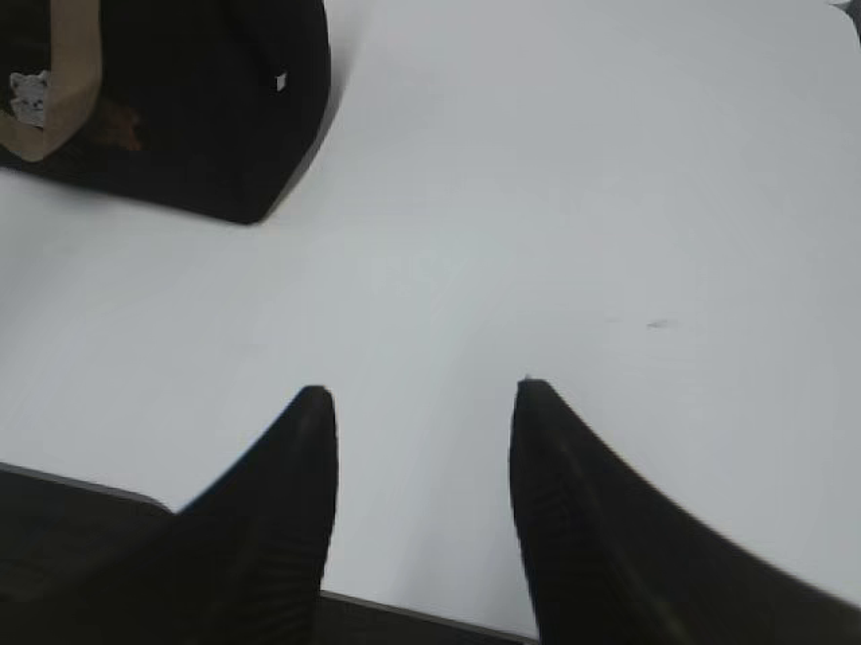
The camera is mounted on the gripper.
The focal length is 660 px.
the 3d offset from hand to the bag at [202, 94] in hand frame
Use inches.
Left by 4.3 inches, up by 1.1 inches, forward by 9.8 inches

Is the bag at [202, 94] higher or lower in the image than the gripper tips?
Higher

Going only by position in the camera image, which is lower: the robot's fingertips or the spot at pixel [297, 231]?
The robot's fingertips

